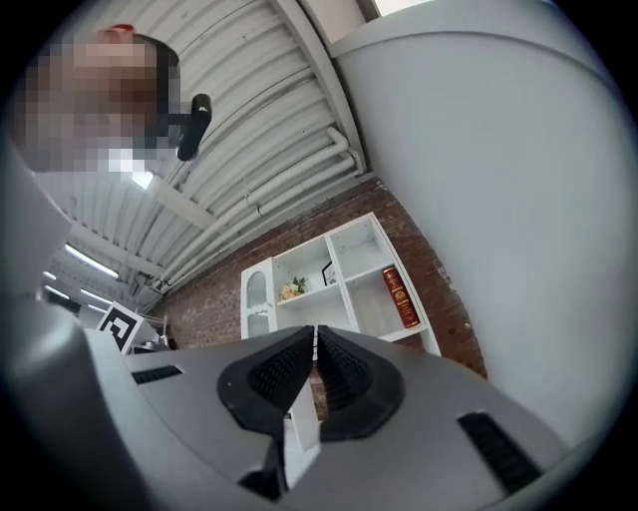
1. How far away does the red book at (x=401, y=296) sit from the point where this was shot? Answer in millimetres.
about 574 mm
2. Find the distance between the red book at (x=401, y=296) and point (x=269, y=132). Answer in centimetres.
about 160.5 cm
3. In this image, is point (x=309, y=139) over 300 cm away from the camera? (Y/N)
N
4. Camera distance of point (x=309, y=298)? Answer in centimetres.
about 83.3 cm
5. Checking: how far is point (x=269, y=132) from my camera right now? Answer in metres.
about 1.115 m
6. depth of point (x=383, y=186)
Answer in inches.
about 49.3 in
